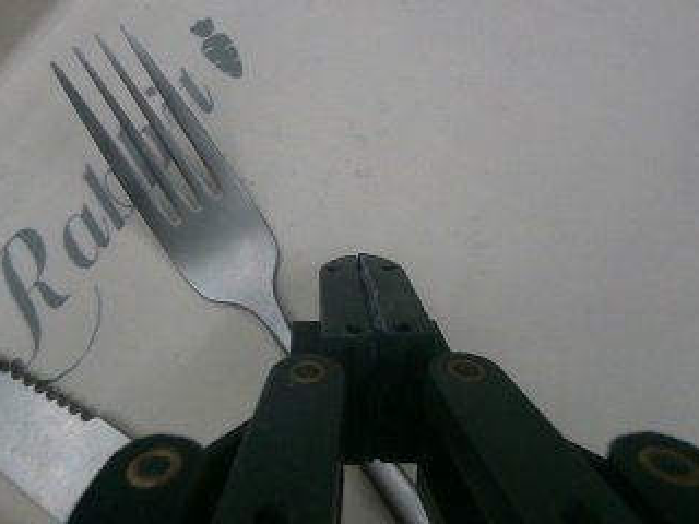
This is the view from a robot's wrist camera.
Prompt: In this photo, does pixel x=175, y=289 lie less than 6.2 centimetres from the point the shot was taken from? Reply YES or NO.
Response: NO

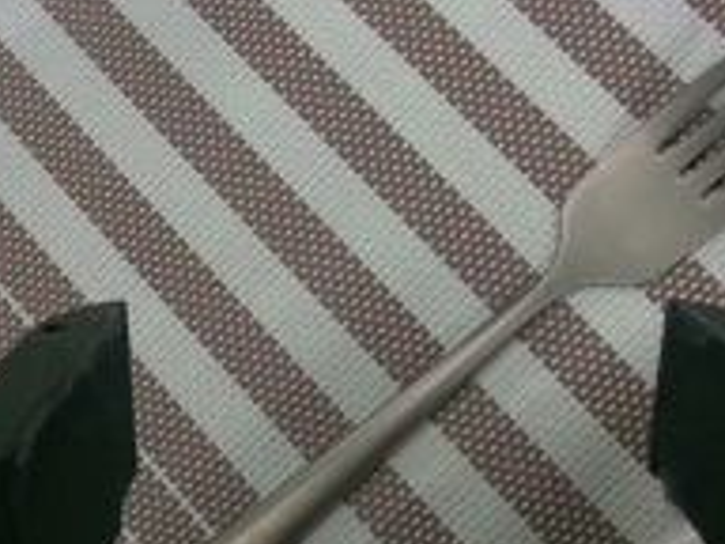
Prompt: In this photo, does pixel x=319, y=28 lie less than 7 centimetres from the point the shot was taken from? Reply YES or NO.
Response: NO

